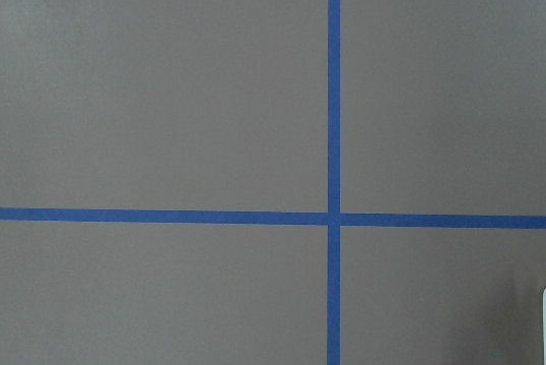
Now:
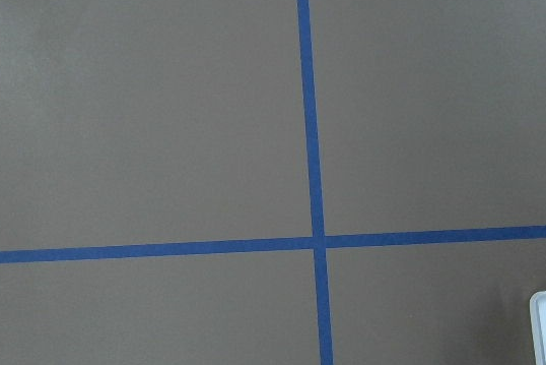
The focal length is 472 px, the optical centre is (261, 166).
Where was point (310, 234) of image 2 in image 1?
[325, 210]
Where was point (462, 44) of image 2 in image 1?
[497, 23]
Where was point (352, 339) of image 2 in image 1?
[361, 318]
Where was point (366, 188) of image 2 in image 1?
[386, 167]
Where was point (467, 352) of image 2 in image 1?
[476, 338]
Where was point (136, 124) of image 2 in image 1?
[152, 85]
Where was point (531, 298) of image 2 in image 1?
[545, 289]
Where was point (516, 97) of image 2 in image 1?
out of view
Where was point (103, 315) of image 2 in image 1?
[108, 278]
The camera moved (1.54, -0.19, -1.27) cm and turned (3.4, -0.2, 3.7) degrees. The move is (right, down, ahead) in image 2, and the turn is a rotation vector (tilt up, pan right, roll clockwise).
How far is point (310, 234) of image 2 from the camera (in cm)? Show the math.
Match in image 1: (325, 210)
Lens distortion: small
Without the rotation = (325, 210) rotated by (-3.4, 0.2, -3.7) degrees = (331, 234)
Shift in x = 331 − 310 = 21 px
Pixels from centre = 331 − 261 = 70 px
Depth = (focal length × move right − pixels from centre × move ahead) ÷ shift = (472 × 1.54 − 70 × (-1.27)) ÷ 21 = (726.88 − (-88.9)) ÷ 21 = 815.78 ÷ 21 = 38.8 cm
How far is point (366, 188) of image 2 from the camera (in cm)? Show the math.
Match in image 1: (386, 167)
Lens distortion: small
Without the rotation = (386, 167) rotated by (-3.4, 0.2, -3.7) degrees = (389, 187)
Shift in x = 389 − 366 = 23 px
Pixels from centre = 389 − 261 = 128 px
Depth = (focal length × move right − pixels from centre × move ahead) ÷ shift = (472 × 1.54 − 128 × (-1.27)) ÷ 23 = (726.88 − (-162.56)) ÷ 23 = 889.44 ÷ 23 = 38.7 cm
